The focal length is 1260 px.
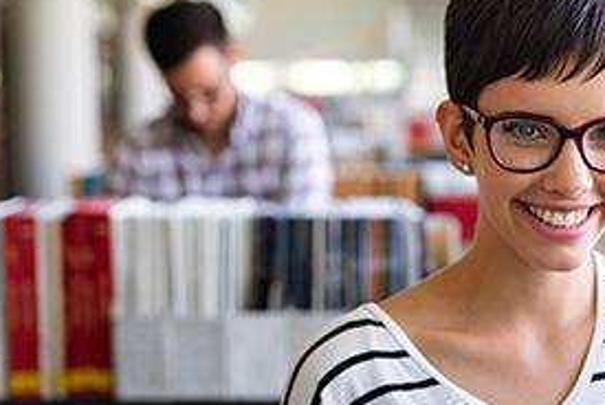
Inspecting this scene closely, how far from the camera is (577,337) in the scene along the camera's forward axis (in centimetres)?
120

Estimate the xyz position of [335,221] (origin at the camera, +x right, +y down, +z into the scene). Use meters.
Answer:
(0.07, 0.04, 2.81)

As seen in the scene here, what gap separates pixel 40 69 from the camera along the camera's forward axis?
37.1 feet

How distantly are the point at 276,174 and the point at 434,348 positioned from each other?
8.00ft

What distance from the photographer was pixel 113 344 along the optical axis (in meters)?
2.81

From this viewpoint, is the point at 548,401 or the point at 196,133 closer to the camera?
the point at 548,401

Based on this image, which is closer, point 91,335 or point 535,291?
point 535,291

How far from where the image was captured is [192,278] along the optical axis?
110 inches

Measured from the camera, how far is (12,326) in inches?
113

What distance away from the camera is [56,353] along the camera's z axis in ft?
9.41

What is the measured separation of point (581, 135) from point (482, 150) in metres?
0.09

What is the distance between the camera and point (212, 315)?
9.13ft

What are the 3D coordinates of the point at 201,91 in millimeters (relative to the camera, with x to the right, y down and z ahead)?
(-270, -299, 3463)

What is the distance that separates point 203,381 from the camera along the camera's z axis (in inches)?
111

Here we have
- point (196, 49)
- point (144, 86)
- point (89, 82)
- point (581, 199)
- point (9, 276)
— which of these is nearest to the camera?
point (581, 199)

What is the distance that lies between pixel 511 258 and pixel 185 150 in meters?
2.54

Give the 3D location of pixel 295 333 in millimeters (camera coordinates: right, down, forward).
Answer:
(-14, 288, 2790)

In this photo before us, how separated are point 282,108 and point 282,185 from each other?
0.73 feet

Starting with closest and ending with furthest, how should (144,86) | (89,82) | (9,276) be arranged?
(9,276) < (89,82) < (144,86)

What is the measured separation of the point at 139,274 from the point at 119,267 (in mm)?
45

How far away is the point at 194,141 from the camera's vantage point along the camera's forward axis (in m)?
3.66

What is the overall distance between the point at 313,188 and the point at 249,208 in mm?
753

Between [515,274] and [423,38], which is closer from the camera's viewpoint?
[515,274]
